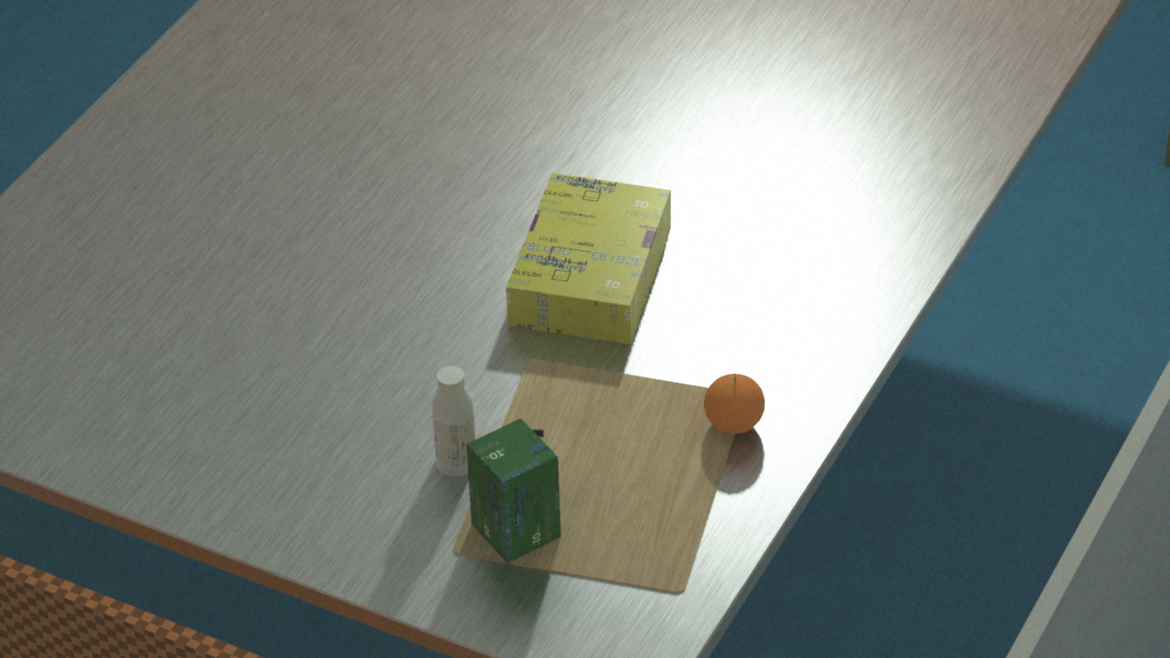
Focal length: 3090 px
Let me know the depth of the box located at column 590, row 259. Roughly is fine.
3.6 metres
Estimate, in the real 3D scene, the distance from the bottle located at column 452, row 421 to the box located at column 590, row 259. Roughly is fine.
0.3 metres
Quick one: depth of the bottle? Roughly is fine.
3.4 metres
